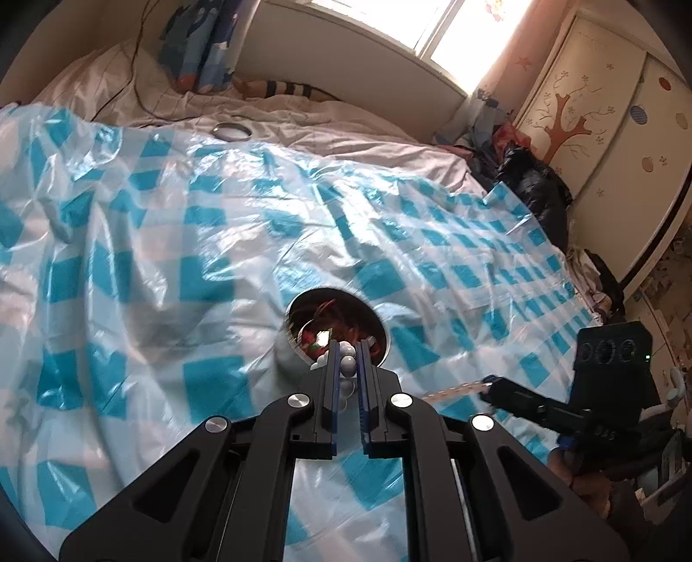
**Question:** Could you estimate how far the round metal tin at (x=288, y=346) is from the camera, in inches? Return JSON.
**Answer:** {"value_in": 8.1}

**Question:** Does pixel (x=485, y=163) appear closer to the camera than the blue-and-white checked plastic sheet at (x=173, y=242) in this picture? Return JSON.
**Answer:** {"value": false}

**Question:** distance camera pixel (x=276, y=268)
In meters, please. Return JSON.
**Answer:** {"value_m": 0.301}

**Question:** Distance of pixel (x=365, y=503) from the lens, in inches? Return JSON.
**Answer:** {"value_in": 6.3}

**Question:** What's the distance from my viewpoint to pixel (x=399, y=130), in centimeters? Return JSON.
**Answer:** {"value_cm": 99.0}

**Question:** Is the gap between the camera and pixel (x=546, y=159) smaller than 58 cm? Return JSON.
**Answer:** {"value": false}

